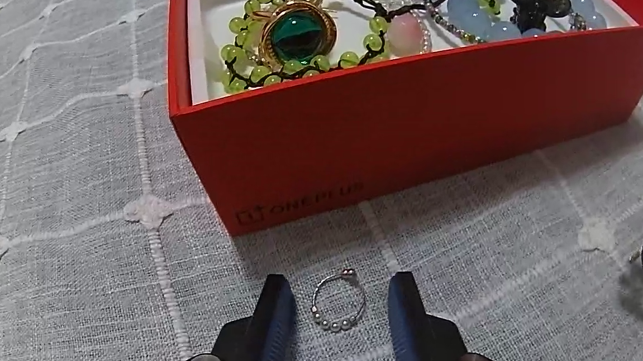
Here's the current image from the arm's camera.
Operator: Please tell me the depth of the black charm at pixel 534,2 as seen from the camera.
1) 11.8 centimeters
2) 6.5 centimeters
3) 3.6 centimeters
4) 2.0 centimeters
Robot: 1) 11.8 centimeters
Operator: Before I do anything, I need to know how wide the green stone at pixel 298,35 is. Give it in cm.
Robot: 1.5 centimeters.
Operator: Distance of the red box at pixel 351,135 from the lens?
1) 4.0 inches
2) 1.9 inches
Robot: 1) 4.0 inches
